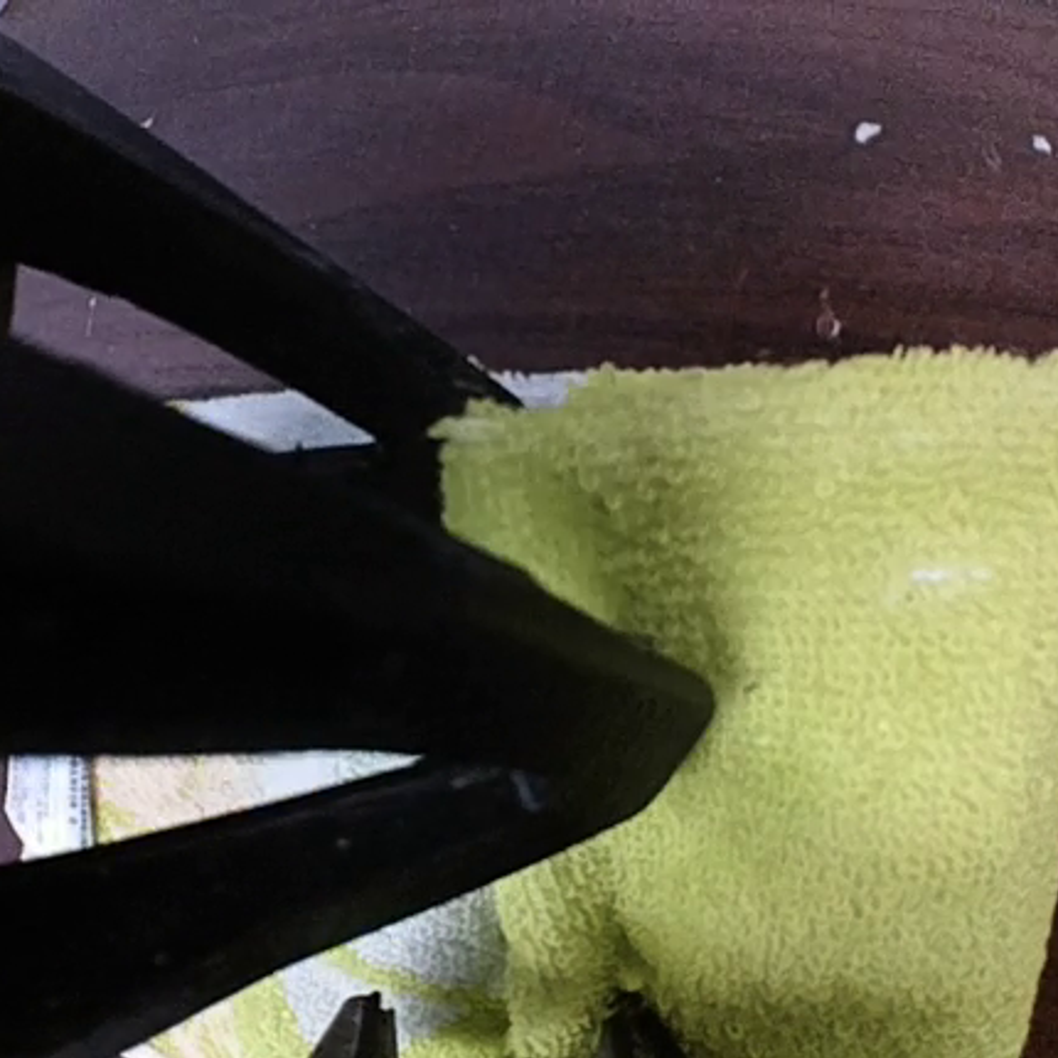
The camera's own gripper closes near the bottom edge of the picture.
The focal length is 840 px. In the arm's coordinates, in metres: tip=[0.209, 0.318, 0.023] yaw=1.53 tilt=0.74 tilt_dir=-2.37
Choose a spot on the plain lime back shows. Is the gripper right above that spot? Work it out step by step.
Plain lime back shows: pixel (864, 739)
Going straight down, the gripper lands at: (495, 1032)
Gap right in the image ~ 0.043 m
Gap up in the image ~ 0.040 m
Image right, in the arm's axes = (cos(yaw), sin(yaw)) = (cos(1.53), sin(1.53)) = (0.041, 0.999)
Image up, in the arm's axes = (-sin(yaw), cos(yaw)) = (-0.999, 0.041)
Move = gap right * image right + gap up * image up = 0.043 * (0.041, 0.999) + 0.040 * (-0.999, 0.041) = (-0.038, 0.045) m
Goal = tip + move = (0.209, 0.318) + (-0.038, 0.045) = (0.171, 0.363) m
Distance to move = sqrt((-0.038)**2 + 0.045**2) = 0.059 m
Lined up (within 0.02 m)? 0.059 >= 0.02, so no
